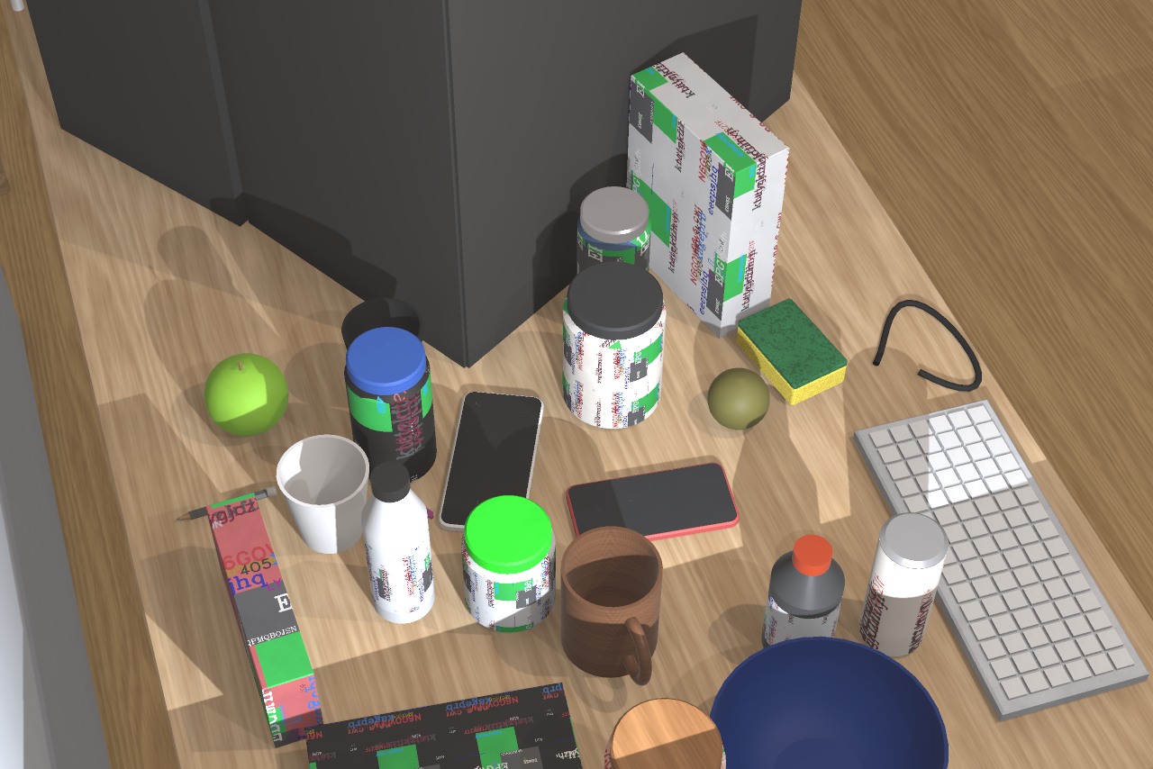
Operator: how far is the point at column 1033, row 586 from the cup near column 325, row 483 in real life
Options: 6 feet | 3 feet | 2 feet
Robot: 2 feet
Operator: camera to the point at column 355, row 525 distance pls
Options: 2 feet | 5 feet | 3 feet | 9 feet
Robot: 5 feet
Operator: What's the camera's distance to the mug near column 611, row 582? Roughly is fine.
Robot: 5 feet
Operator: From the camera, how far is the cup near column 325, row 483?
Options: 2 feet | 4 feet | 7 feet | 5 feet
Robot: 5 feet
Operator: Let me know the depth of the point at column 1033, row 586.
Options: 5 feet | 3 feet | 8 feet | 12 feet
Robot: 5 feet
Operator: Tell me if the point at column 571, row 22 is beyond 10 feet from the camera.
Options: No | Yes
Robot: No
